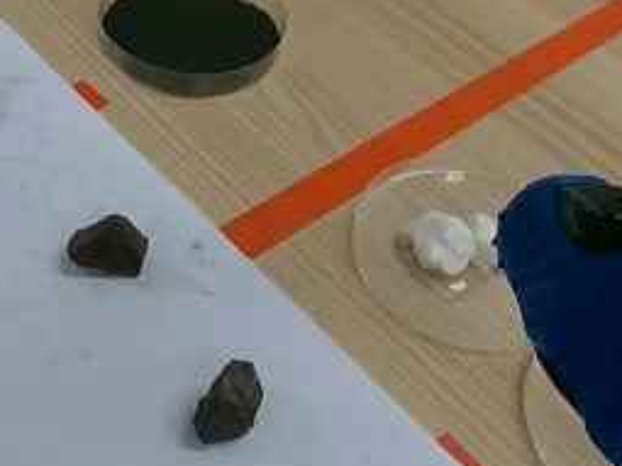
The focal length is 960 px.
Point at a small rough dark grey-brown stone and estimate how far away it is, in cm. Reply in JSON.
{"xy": [228, 411], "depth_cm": 30.6}
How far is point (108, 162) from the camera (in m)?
0.397
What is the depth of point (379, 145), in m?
0.421
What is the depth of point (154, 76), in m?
0.425
